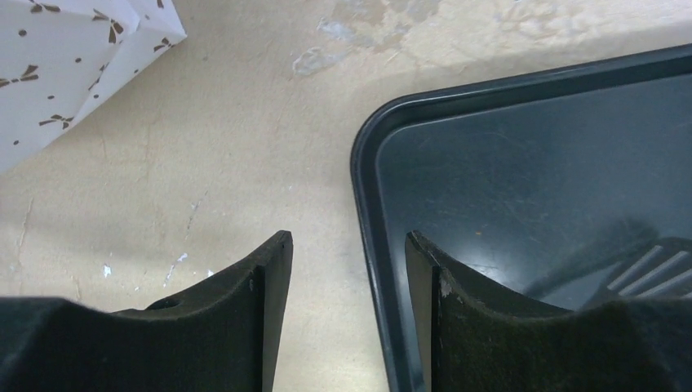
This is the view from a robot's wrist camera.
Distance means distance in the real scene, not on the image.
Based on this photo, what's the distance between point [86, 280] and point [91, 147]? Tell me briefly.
Around 9.2 centimeters.
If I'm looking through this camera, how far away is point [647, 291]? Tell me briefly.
Looks like 22.6 centimeters.
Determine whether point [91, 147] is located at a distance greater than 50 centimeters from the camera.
no
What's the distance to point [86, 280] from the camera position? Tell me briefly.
Estimated at 23.8 centimeters.
